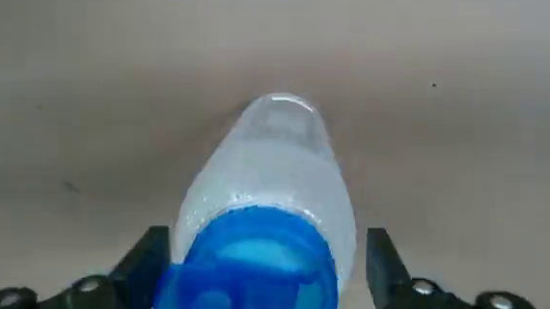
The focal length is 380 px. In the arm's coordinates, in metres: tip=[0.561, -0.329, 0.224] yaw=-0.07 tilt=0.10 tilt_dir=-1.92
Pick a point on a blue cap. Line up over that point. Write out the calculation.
Blue cap: at (255, 279)
Going straight down, the gripper lands at: (270, 236)
Offset right in the image ≈ -0.001 m
Offset up in the image ≈ 0.004 m
Image right, in the arm's axes = (cos(yaw), sin(yaw)) = (cos(-0.07), sin(-0.07)) = (0.998, -0.070)
Image up, in the arm's axes = (-sin(yaw), cos(yaw)) = (0.070, 0.998)
Move = offset right * image right + offset up * image up = -0.001 * (0.998, -0.070) + 0.004 * (0.070, 0.998) = (-0.001, 0.004) m
New position = tip + move = (0.561, -0.329) + (-0.001, 0.004) = (0.560, -0.325) m
Length of the move = sqrt((-0.001)^2 + 0.004^2) = 0.004 m
Already lined up (within 0.02 m)? 0.004 < 0.02, so yes
